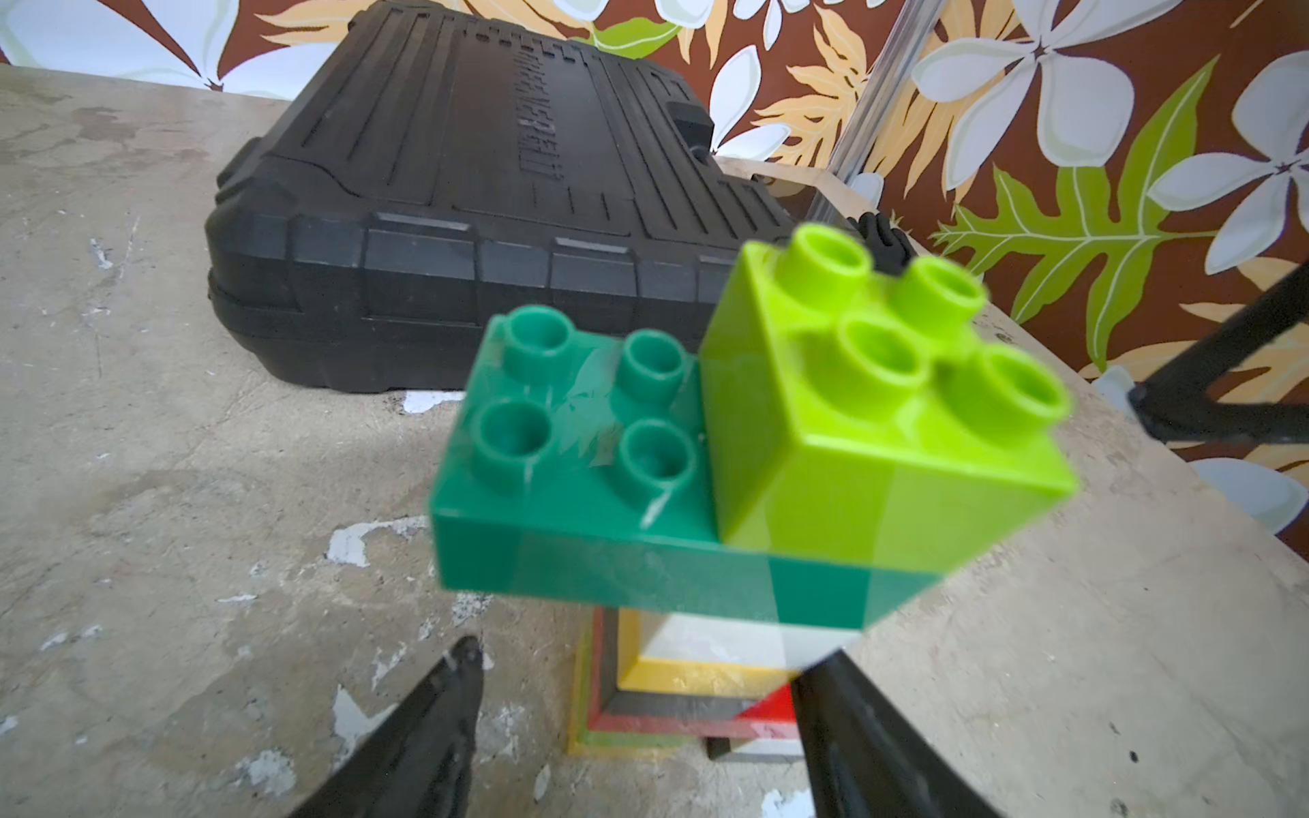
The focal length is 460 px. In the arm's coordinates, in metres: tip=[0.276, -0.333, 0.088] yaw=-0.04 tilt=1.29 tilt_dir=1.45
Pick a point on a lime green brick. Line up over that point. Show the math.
Lime green brick: at (870, 424)
Going straight down, the gripper lands at: (650, 660)
Offset right in the image: about 0.001 m
Offset up in the image: about -0.005 m (measured in the arm's xy plane; from this camera angle, the point appears above the landing spot)
Image right, in the arm's axes = (cos(yaw), sin(yaw)) = (cos(-0.04), sin(-0.04)) = (0.999, -0.040)
Image up, in the arm's axes = (-sin(yaw), cos(yaw)) = (0.040, 0.999)
Move = offset right * image right + offset up * image up = 0.001 * (0.999, -0.040) + (-0.005) * (0.040, 0.999) = (0.001, -0.005) m
New position = tip + move = (0.276, -0.333) + (0.001, -0.005) = (0.277, -0.338) m
Length of the move = sqrt(0.001^2 + (-0.005)^2) = 0.005 m
Lined up to begin with (within 0.02 m)? 0.005 < 0.02, so yes
